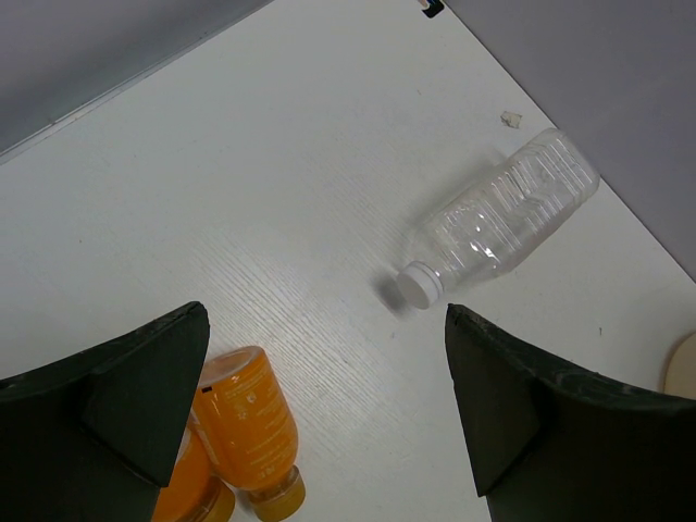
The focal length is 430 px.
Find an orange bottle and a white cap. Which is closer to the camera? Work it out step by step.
Orange bottle: at (245, 424), depth ~ 27.5 cm
White cap: at (419, 283), depth ~ 35.3 cm
Depths: 27.5 < 35.3
Closer: orange bottle
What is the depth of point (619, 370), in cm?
47.2
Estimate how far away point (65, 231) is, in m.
0.327
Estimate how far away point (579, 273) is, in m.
0.486
